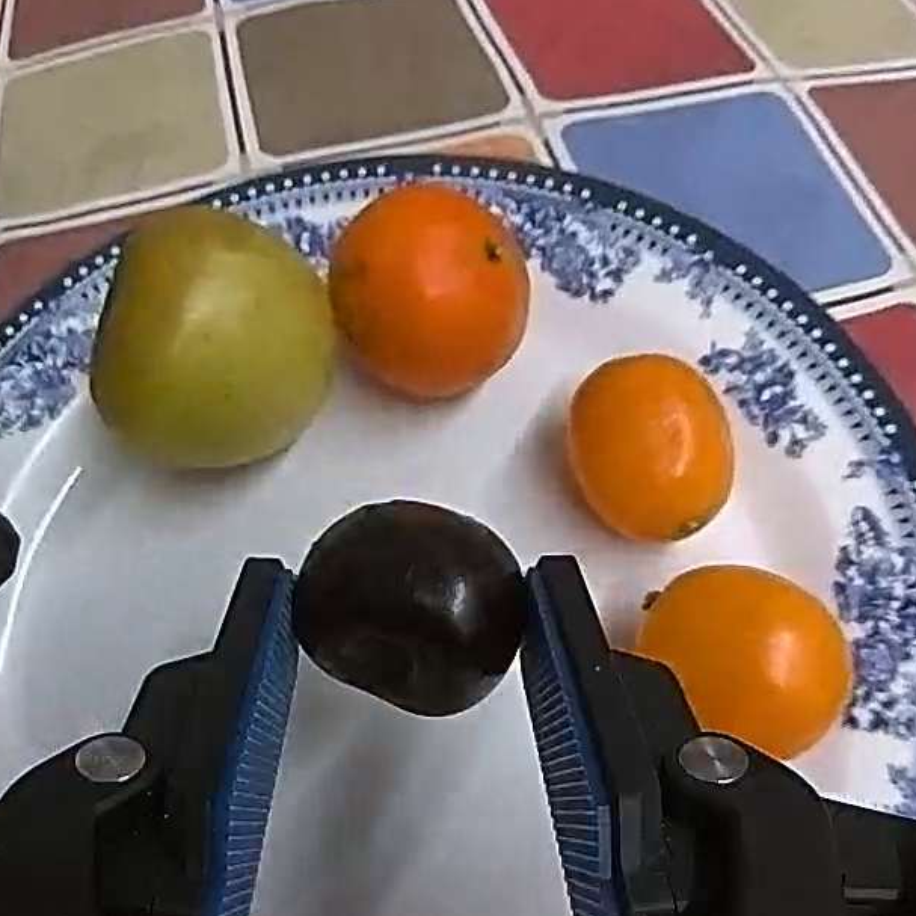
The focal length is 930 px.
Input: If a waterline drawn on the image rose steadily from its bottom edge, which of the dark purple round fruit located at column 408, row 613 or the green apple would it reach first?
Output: the dark purple round fruit
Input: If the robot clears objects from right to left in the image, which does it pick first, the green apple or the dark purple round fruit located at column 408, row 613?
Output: the dark purple round fruit
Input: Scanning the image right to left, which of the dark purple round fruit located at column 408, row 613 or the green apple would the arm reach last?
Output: the green apple
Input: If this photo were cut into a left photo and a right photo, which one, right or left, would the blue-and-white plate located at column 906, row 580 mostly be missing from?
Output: left
